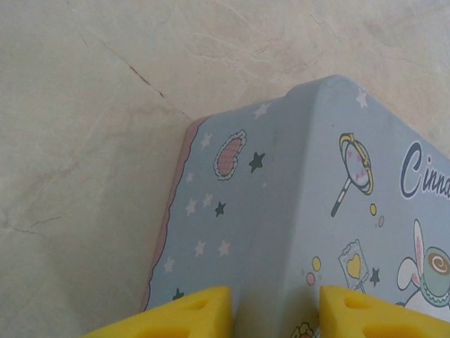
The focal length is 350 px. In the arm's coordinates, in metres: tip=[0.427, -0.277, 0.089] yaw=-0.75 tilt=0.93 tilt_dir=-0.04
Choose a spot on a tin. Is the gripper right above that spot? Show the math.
Tin: at (286, 197)
Spot straight below the gripper: (274, 304)
Gap right in the image ≈ 0.000 m
Gap up in the image ≈ 0.028 m
Image right, in the arm's axes = (cos(yaw), sin(yaw)) = (cos(-0.75), sin(-0.75)) = (0.732, -0.682)
Image up, in the arm's axes = (-sin(yaw), cos(yaw)) = (0.682, 0.732)
Move = gap right * image right + gap up * image up = 0.000 * (0.732, -0.682) + 0.028 * (0.682, 0.732) = (0.019, 0.020) m
Target = tip + move = (0.427, -0.277) + (0.019, 0.020) = (0.446, -0.257) m
Length of the move = sqrt(0.019^2 + 0.020^2) = 0.028 m
Lined up (within 0.02 m)? 0.028 >= 0.02, so no
